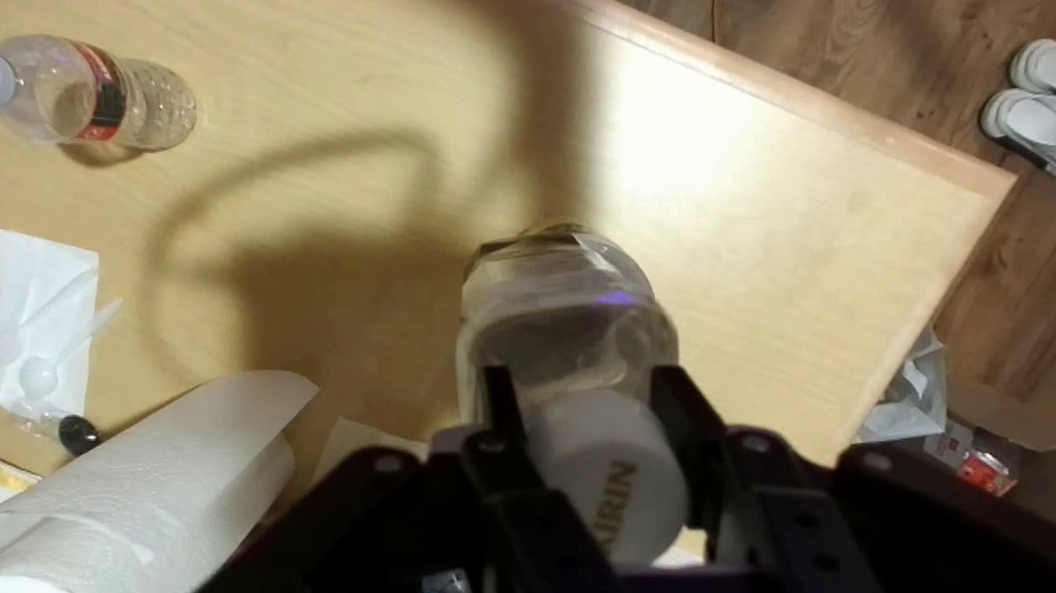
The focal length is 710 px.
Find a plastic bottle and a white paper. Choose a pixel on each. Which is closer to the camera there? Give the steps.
Plastic bottle: pixel (72, 94), depth ≈ 42.7 cm
White paper: pixel (34, 265), depth ≈ 61.8 cm
Comparison: 42.7 < 61.8
Closer to the camera: plastic bottle
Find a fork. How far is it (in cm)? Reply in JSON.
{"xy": [4, 349], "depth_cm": 63.7}
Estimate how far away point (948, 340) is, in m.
1.338
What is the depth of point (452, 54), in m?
0.548
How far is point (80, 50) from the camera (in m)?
0.437
